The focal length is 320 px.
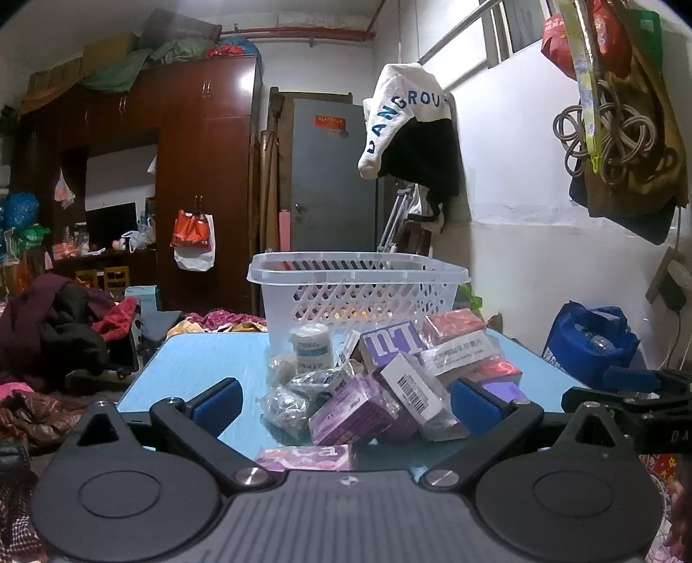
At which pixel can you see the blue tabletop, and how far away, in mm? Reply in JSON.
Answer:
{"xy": [194, 360], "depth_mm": 408}

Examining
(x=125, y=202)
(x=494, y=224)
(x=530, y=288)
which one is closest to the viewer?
(x=530, y=288)

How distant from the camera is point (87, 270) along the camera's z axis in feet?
6.82

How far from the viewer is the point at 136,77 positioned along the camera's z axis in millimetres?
1711

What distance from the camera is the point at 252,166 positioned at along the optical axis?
7.458 feet

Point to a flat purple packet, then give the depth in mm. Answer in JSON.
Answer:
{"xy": [305, 458], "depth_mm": 200}

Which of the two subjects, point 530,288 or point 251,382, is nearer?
point 251,382

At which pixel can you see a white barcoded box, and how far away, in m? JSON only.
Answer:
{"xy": [413, 394], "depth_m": 0.246}

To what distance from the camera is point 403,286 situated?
38.7cm

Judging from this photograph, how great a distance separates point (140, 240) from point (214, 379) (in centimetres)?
246.5

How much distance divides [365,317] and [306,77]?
306.8cm

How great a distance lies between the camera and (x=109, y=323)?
2.726 feet

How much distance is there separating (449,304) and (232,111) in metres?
2.41

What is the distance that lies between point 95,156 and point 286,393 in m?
3.49

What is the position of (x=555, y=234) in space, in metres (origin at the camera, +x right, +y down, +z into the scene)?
(0.642, -0.218, 0.815)

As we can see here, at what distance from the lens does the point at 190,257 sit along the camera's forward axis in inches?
87.81

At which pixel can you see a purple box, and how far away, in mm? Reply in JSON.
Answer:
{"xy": [350, 411], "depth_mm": 232}

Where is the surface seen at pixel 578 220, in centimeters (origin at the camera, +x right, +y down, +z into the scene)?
(66.0, -24.3, 71.5)

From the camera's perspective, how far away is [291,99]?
248.9 cm

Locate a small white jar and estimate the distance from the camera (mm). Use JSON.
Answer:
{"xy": [311, 346], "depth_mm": 331}

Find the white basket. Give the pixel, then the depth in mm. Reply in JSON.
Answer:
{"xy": [358, 286], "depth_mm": 370}

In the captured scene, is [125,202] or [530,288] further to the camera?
[125,202]

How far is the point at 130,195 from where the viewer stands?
7.933 ft
